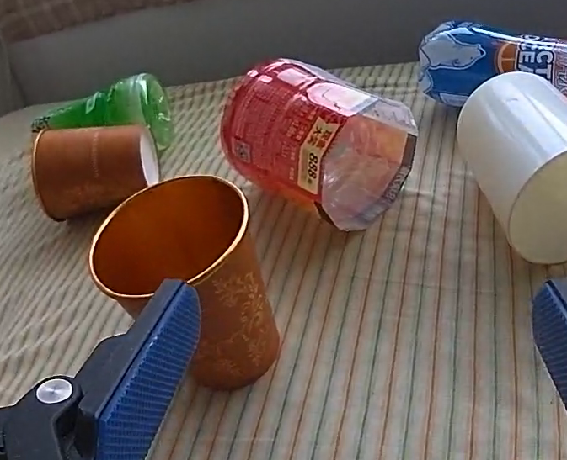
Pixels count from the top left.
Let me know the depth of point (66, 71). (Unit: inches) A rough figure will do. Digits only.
26
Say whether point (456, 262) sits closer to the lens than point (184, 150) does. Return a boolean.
true
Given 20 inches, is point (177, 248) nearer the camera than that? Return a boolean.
true
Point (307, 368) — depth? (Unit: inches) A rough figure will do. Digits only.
10
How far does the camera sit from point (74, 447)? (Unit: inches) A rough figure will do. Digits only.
3
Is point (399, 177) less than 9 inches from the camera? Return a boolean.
false
